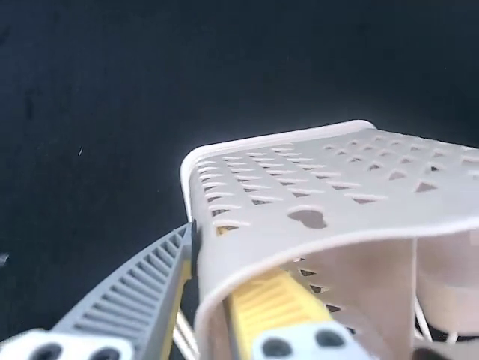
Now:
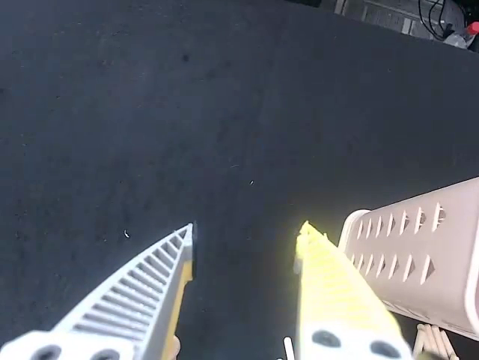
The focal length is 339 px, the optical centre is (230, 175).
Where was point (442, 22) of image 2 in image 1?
out of view
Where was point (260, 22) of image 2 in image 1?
out of view
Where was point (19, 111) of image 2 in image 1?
out of view
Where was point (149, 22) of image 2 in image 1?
out of view
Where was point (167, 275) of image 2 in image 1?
on the gripper
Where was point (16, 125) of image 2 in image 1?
out of view
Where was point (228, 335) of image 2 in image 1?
hidden
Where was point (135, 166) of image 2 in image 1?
out of view
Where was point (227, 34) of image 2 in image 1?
out of view
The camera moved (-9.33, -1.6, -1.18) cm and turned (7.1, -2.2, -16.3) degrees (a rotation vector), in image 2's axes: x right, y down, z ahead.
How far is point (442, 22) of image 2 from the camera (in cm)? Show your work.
In image 1: out of view, so can't triangulate
Estimated depth ≈ 105.8 cm
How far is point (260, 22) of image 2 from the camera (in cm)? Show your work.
In image 1: out of view, so can't triangulate
Estimated depth ≈ 31.3 cm
